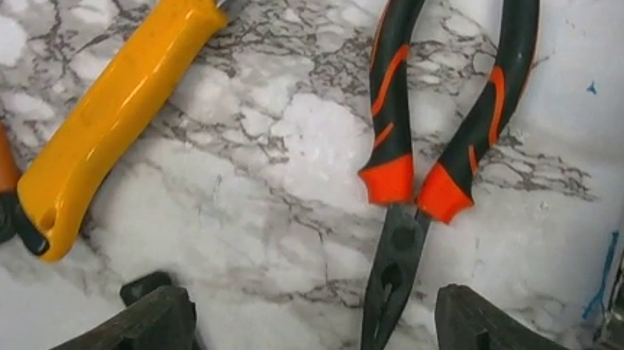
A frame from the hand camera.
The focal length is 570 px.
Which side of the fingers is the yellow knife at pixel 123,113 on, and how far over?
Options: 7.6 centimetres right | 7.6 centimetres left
7.6 centimetres left
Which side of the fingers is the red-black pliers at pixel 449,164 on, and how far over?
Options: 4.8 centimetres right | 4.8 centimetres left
4.8 centimetres right
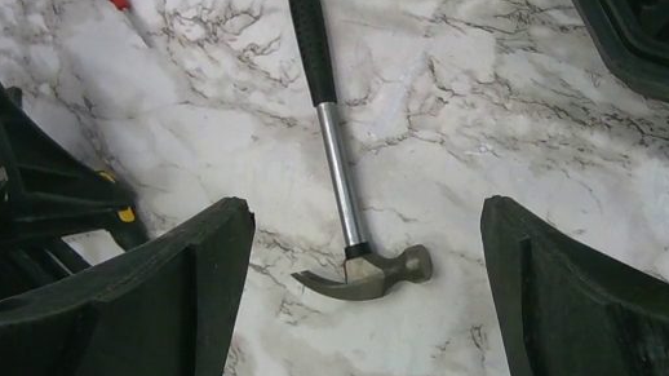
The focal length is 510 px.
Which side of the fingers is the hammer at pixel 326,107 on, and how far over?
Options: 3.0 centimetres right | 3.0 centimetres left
3.0 centimetres left
